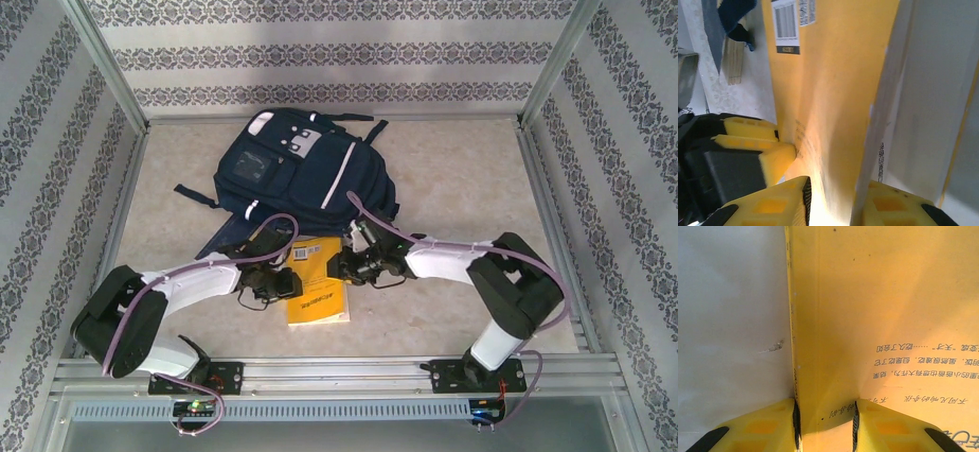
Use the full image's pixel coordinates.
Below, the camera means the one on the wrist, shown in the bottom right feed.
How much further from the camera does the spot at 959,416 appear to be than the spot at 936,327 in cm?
2.3
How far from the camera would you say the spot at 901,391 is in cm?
8.9
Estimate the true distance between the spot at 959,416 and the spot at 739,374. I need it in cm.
11.2
